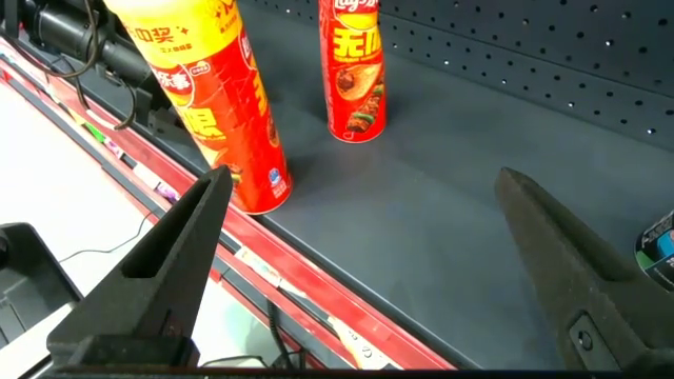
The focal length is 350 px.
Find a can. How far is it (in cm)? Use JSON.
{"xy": [352, 52], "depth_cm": 28.1}
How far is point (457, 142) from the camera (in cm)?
36.9
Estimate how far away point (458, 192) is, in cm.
33.1
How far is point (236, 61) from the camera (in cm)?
21.0
